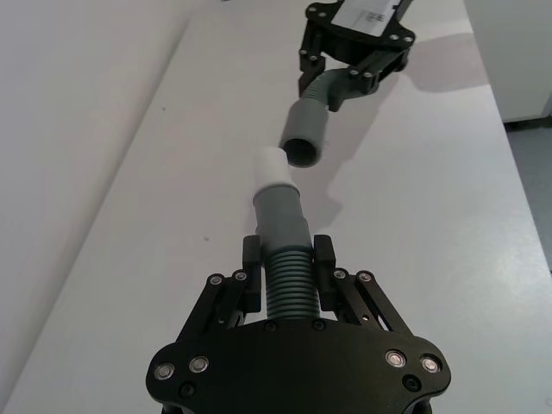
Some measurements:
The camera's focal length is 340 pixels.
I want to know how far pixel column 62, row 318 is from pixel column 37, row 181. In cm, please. About 14.6 cm
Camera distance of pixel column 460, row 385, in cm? About 24.6 cm
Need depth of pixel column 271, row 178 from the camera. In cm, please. About 17.1 cm
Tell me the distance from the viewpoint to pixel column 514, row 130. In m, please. About 1.231 m
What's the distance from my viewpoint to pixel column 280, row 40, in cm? About 62.2 cm
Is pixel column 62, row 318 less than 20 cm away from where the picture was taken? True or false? False
